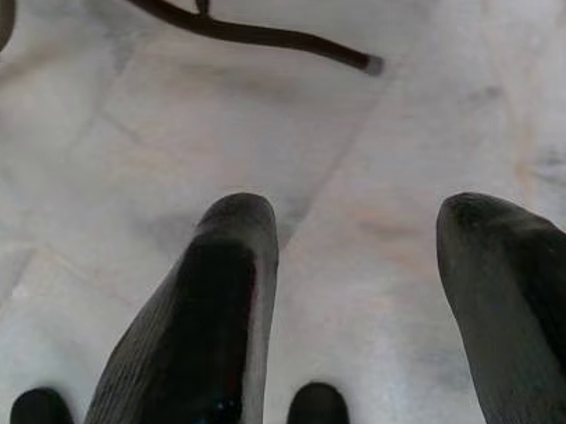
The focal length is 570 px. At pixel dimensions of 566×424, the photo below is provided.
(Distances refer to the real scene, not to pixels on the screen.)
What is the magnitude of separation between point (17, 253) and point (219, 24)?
397mm

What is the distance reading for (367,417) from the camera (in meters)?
0.654

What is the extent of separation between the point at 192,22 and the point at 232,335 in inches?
23.95

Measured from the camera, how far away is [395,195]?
710mm

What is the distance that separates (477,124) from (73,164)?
1.767 feet

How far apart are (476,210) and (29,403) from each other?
0.710 metres

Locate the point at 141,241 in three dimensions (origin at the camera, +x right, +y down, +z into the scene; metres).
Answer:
(-0.181, 0.037, 0.725)

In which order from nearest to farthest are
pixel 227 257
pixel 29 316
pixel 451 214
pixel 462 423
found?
pixel 227 257, pixel 451 214, pixel 462 423, pixel 29 316

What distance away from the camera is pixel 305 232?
0.711 metres

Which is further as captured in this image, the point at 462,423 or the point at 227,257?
the point at 462,423

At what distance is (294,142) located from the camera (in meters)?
0.741

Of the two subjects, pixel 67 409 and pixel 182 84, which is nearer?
pixel 67 409

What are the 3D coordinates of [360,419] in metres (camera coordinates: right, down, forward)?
(0.089, 0.235, 0.655)

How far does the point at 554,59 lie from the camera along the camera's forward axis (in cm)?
73.2

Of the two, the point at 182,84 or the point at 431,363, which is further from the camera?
the point at 182,84

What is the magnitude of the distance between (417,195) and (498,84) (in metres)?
0.187

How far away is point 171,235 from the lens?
2.375 ft

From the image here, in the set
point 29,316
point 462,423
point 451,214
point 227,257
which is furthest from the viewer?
point 29,316

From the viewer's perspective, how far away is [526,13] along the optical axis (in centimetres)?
75.3

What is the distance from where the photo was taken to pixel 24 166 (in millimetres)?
771

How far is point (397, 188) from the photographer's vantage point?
71.1cm

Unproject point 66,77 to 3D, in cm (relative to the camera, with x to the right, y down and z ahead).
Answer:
(-31.2, -19.4, 80.0)

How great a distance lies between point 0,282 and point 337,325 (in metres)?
0.434
